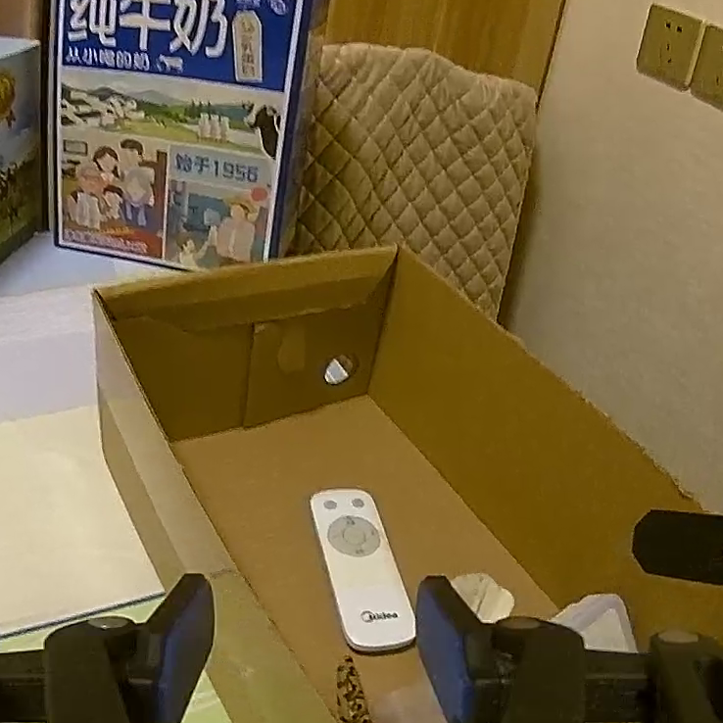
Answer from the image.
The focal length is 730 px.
the white remote near (x=366, y=587) distance from lens: 0.405m
width of the white remote near (x=366, y=587) in scene: 0.040m
